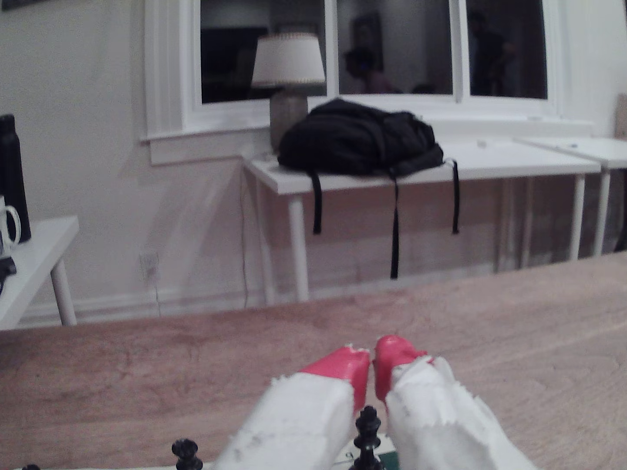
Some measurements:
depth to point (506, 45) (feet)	7.1
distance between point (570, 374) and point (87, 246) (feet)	6.1
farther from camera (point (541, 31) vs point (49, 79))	point (541, 31)
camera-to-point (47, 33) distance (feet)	5.3
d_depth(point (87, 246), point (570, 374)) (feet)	4.9
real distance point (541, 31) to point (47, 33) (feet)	7.1
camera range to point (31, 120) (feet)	5.6
